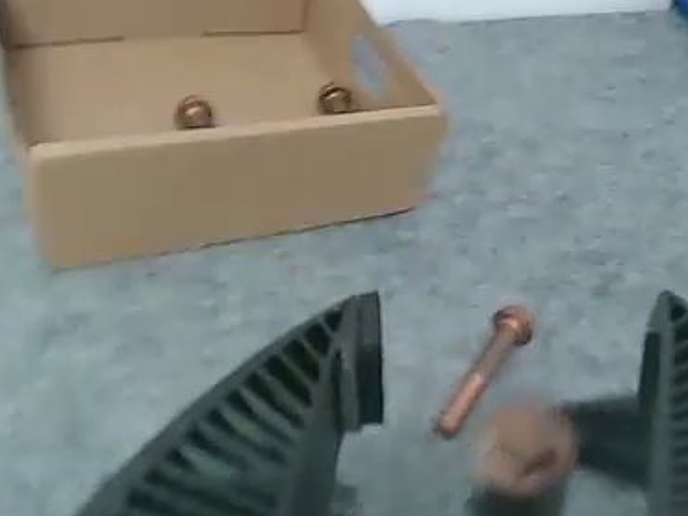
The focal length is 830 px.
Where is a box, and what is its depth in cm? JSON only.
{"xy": [114, 26], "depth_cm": 50.2}
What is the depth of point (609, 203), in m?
0.498
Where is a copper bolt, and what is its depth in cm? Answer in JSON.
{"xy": [514, 320], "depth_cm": 38.9}
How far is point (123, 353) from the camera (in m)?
0.343
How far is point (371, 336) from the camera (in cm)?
11.8
